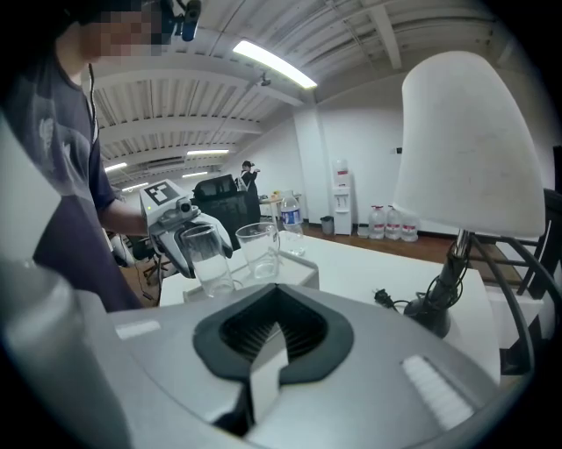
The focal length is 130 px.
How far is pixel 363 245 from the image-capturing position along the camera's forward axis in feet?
5.858

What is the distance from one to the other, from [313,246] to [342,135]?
251.4cm

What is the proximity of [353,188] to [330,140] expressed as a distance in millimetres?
1037

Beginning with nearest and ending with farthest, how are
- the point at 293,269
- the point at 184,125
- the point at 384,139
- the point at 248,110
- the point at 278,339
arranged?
the point at 278,339 → the point at 293,269 → the point at 384,139 → the point at 184,125 → the point at 248,110

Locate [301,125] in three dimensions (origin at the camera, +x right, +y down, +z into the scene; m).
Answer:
(0.489, -2.004, 2.457)

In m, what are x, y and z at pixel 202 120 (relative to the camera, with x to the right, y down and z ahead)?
(-1.702, -2.218, 2.301)

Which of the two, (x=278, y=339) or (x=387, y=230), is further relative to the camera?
(x=387, y=230)

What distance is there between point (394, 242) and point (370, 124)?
6.429 feet

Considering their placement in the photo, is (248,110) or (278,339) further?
(248,110)

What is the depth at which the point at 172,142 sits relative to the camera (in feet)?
9.343

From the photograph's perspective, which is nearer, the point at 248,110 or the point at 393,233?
the point at 393,233

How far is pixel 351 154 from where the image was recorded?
2.060 meters

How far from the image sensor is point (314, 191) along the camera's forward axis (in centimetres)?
271.2

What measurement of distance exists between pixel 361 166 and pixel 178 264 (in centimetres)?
262.4

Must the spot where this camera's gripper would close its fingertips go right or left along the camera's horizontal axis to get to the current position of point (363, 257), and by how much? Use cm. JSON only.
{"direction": "right", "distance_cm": 26.9}

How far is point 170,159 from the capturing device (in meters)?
3.403

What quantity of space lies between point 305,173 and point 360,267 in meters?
2.706

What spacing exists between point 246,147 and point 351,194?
359.7 cm

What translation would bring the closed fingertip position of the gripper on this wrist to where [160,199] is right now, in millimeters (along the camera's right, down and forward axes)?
(-200, -88, 78)

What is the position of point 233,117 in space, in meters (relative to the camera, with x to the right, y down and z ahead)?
(-1.136, -2.568, 2.723)

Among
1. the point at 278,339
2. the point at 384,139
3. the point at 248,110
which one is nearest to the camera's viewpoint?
the point at 278,339

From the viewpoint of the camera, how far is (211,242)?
0.542ft

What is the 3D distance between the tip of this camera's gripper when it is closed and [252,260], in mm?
144

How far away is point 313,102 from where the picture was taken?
83.04 inches

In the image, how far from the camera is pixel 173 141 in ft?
9.262

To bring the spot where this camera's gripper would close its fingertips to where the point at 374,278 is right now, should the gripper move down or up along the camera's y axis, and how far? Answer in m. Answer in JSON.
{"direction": "down", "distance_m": 0.093}

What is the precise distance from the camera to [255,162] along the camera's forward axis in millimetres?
3958
